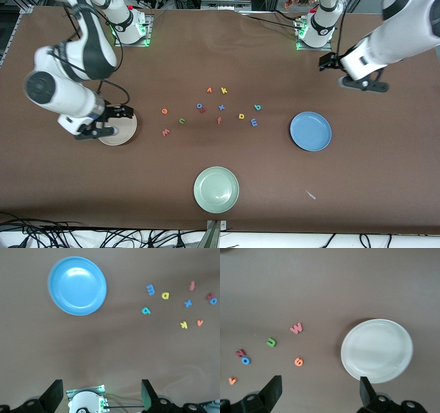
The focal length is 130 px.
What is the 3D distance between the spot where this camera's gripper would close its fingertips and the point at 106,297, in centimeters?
39.8

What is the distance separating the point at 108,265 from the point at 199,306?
1.365 feet

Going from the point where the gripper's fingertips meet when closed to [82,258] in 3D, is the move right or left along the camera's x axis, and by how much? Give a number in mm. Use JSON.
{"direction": "left", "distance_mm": 83}

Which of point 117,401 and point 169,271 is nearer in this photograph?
point 169,271

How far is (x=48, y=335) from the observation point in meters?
0.545

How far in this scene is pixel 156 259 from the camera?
1.571 feet

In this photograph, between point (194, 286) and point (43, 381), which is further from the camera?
point (43, 381)

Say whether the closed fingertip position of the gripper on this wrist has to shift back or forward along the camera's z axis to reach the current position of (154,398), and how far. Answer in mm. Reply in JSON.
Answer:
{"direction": "back", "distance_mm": 51}

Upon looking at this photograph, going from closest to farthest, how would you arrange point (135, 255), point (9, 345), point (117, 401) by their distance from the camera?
point (135, 255) → point (9, 345) → point (117, 401)

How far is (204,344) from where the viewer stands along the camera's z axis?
0.639 meters

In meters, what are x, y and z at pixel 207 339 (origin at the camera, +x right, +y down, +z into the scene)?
(0.460, 0.036, 0.629)

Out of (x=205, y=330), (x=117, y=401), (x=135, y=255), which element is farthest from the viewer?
(x=117, y=401)

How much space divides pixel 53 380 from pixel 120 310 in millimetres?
455

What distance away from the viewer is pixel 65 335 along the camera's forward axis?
21.76 inches

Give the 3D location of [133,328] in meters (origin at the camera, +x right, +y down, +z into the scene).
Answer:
(0.094, -0.016, 0.570)

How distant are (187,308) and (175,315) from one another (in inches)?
2.34

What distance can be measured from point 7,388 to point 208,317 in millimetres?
979

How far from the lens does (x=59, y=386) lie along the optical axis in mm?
139

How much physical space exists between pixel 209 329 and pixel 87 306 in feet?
1.840

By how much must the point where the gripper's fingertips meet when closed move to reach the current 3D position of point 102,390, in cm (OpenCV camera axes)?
(-3.3, 24.1, 51.9)

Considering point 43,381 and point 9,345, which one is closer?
point 9,345

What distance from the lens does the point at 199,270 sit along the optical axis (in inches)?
19.95

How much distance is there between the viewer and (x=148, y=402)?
123 millimetres

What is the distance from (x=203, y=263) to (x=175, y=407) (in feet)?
1.930

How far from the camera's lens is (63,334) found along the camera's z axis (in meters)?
0.550

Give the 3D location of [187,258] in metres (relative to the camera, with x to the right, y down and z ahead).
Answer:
(0.283, -0.271, 0.488)

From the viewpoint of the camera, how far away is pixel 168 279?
50.8 centimetres
